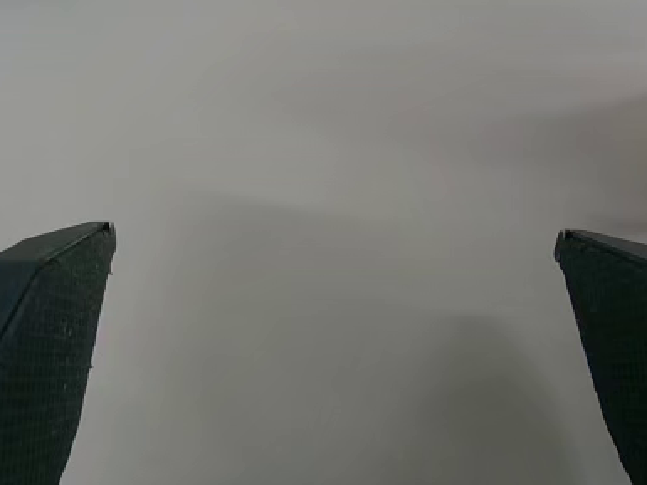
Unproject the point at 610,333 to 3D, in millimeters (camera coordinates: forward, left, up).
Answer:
(87, -37, -12)

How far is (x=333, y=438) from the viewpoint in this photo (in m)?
0.10

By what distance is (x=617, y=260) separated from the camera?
87 millimetres

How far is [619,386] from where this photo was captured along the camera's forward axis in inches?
3.35

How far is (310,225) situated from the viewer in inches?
5.22

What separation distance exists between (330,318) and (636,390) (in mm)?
52

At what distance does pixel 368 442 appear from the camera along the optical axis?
0.10 m

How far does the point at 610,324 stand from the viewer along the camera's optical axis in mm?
87

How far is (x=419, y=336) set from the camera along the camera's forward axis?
114 mm

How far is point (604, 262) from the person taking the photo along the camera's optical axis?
0.09m

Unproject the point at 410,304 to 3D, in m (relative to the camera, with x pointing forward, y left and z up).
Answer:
(0.119, -0.015, -0.011)

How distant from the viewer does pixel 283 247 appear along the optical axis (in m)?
0.13

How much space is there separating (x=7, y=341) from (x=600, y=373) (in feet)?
0.24

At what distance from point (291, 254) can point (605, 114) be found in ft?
0.26

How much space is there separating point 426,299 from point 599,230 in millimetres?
38

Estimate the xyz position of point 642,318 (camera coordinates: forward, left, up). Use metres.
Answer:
(0.080, -0.038, -0.009)
